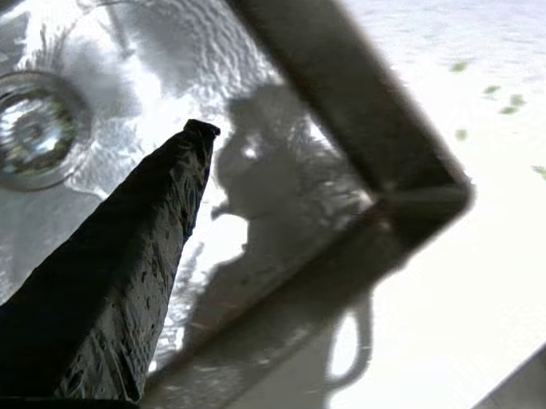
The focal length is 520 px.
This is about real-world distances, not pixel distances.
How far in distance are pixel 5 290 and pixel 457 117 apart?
45.4 centimetres

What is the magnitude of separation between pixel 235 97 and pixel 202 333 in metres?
0.24

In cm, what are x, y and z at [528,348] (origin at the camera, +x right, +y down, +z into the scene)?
(17.2, 9.7, 33.1)

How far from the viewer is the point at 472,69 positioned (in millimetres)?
335

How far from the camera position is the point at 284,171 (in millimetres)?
530

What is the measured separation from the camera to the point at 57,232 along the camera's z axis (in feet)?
1.78

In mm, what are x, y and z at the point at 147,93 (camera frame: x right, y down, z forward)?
(-122, -112, 539)

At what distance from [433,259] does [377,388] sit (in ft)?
0.29

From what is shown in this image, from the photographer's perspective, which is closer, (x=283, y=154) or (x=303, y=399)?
(x=303, y=399)

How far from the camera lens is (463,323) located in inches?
12.96

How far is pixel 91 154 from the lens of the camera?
542 mm

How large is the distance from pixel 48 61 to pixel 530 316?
19.39 inches

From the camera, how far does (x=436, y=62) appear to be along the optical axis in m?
0.33

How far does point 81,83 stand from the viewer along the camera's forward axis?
1.772 ft

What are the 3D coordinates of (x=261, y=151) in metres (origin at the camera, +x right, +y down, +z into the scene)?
(-0.009, -0.054, 0.533)

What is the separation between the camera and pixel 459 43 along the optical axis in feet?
1.10

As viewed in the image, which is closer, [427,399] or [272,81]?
[427,399]

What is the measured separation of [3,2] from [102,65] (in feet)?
0.33

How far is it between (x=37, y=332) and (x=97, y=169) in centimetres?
48.8

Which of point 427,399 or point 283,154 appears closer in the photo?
point 427,399

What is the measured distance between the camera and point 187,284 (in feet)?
1.75
